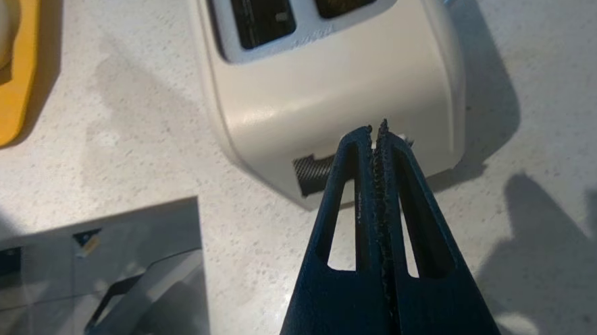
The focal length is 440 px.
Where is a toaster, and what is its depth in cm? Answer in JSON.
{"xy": [315, 70], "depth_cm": 20.4}
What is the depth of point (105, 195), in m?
0.421
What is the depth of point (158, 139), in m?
0.417
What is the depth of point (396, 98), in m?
0.199
